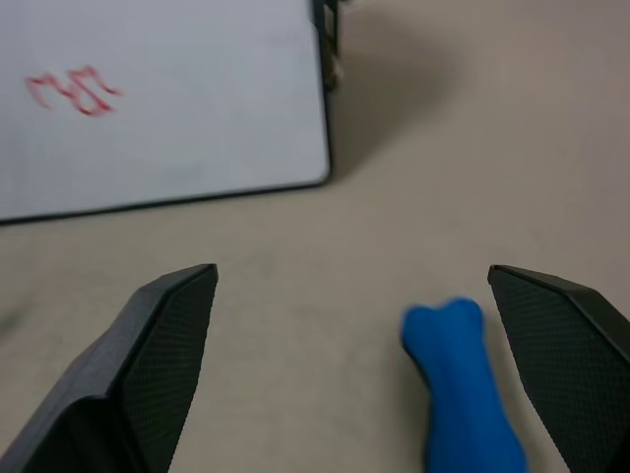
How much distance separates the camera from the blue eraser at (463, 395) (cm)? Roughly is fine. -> 14 centimetres
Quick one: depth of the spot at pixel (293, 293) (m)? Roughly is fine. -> 0.19 metres
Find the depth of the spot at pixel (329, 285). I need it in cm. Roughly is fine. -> 19 centimetres
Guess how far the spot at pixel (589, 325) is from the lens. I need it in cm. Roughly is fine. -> 7 centimetres
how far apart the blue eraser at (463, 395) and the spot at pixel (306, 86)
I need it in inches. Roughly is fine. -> 7 inches
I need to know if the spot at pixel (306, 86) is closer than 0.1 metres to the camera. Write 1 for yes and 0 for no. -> 0
